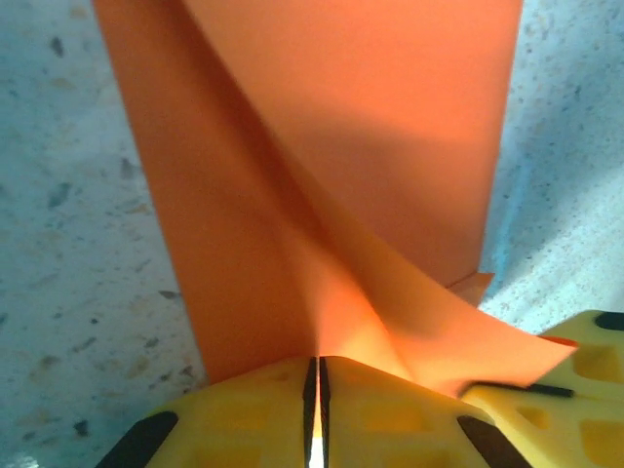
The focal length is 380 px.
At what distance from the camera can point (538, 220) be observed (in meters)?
0.16

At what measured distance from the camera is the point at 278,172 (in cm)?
6.7

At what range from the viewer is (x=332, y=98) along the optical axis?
0.226ft

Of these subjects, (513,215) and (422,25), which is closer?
(422,25)

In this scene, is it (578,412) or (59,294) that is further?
(578,412)

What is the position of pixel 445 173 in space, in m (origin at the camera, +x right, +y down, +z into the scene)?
(0.035, -0.016, 0.100)

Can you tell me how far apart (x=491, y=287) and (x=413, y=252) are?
0.06m

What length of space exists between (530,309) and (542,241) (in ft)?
0.15

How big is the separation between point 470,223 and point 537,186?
0.05 metres

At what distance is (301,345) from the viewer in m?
0.09

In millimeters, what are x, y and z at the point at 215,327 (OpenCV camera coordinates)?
(-18, 17, 70)

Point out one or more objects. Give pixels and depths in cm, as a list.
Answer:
- paper (322, 146): 7.1 cm

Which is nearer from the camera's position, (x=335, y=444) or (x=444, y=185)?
(x=335, y=444)

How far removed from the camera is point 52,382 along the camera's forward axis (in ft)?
0.18

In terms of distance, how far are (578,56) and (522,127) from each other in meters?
0.04

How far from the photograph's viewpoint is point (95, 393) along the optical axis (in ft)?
0.20

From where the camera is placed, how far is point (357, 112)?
7.4 cm

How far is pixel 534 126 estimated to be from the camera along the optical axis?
123 millimetres
